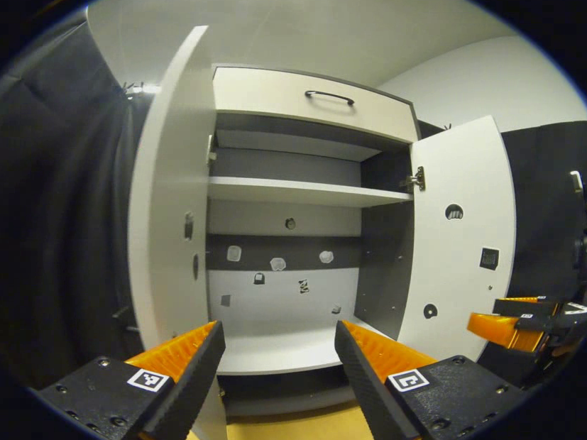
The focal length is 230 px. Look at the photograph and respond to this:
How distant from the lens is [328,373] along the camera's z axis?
1.850ft

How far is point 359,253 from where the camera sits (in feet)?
2.51

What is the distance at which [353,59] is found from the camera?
1328mm

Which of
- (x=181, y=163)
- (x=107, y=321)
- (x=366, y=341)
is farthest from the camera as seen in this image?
(x=107, y=321)

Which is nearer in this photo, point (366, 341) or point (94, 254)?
point (366, 341)

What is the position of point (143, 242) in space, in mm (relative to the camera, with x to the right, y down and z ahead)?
(-96, 16, 122)

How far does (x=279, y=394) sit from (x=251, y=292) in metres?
0.38

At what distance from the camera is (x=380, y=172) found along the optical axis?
0.65 meters

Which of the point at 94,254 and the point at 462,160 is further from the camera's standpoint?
the point at 94,254

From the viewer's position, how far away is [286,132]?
497mm

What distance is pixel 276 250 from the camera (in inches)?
27.46

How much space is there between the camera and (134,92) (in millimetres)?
696

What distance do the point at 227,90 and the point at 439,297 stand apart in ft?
2.15

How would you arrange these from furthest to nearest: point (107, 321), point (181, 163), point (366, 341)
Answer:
point (107, 321) → point (181, 163) → point (366, 341)

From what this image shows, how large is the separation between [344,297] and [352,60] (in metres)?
1.88

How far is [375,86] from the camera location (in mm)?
1673

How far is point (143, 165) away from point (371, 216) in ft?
2.23

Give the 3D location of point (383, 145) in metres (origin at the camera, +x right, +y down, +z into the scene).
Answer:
(0.239, -0.222, 0.537)

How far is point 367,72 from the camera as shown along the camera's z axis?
1.48 meters

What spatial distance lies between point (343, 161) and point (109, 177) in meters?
0.88

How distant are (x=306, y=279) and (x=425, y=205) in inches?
17.77

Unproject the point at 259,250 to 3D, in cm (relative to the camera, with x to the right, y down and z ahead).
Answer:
(-10.4, 10.8, 68.4)

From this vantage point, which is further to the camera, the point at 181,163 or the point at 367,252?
the point at 367,252
